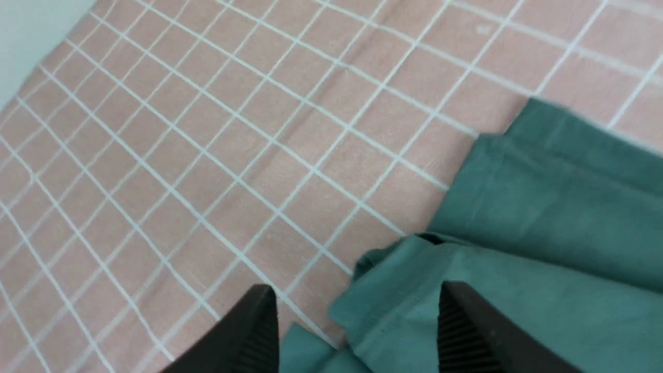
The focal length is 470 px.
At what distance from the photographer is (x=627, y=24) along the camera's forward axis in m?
0.292

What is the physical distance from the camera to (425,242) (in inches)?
9.75

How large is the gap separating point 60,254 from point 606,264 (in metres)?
0.417

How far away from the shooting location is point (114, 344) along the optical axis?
13.88 inches

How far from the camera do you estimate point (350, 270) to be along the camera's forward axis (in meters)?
0.305

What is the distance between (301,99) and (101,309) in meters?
0.229

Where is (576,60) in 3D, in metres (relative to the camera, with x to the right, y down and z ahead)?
(0.148, -0.084, 0.297)

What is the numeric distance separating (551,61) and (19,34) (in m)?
0.516

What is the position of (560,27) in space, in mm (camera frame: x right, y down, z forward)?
(144, -110, 310)

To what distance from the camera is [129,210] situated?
402 mm

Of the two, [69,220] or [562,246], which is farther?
[69,220]

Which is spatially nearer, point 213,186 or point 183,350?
point 183,350

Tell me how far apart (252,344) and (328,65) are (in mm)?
314

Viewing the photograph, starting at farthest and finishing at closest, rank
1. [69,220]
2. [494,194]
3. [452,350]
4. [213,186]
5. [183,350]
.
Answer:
[69,220], [213,186], [183,350], [494,194], [452,350]

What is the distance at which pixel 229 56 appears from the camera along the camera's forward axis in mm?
429

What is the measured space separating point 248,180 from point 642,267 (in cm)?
26.2

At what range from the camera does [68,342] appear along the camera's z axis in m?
0.371

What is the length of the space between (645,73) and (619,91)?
0.69 inches

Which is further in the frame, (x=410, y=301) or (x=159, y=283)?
(x=159, y=283)

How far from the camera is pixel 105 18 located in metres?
0.529

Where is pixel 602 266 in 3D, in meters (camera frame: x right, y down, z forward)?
(0.133, 0.037, 0.241)

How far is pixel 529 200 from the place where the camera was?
27.0cm

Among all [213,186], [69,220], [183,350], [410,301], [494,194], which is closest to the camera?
[410,301]
